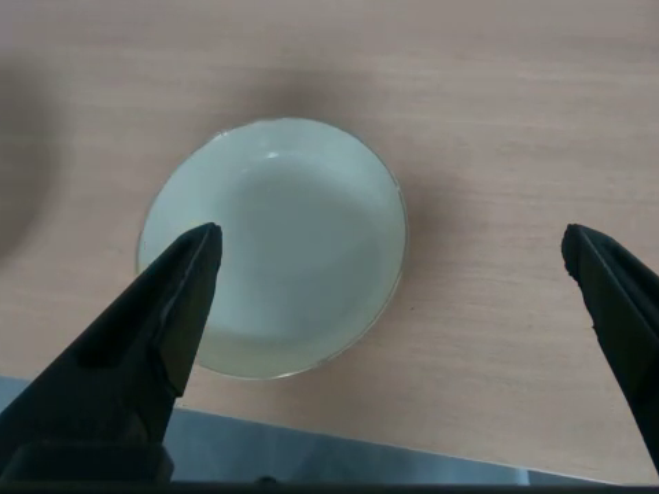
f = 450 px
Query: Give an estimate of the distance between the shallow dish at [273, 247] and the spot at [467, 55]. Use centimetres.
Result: 18.3 cm.
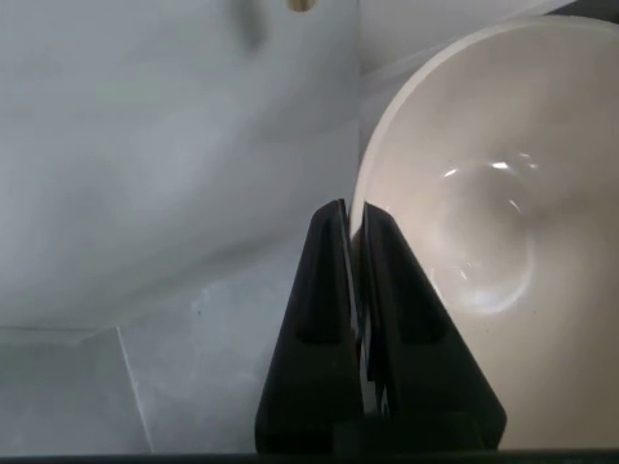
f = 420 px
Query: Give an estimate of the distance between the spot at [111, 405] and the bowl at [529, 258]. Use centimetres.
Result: 61.2 cm.
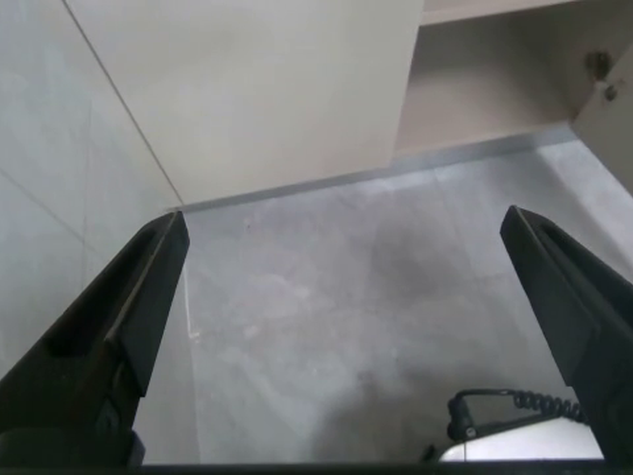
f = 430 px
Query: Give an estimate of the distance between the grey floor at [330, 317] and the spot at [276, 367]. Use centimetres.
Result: 13.2 cm.
